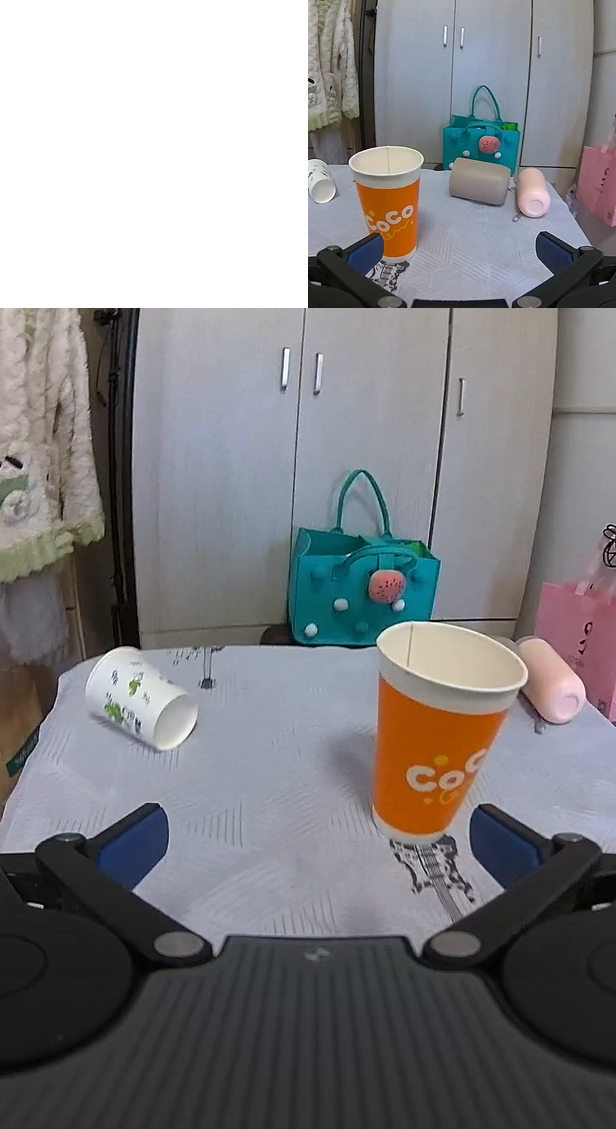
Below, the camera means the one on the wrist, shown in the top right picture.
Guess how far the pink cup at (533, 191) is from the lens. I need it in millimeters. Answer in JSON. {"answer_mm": 393}
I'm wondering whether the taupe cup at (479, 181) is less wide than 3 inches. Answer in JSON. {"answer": false}
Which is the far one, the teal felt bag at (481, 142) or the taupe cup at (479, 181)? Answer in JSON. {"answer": "teal felt bag"}
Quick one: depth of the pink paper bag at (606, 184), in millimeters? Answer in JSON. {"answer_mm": 796}
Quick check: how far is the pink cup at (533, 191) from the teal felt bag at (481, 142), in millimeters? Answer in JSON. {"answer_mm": 498}
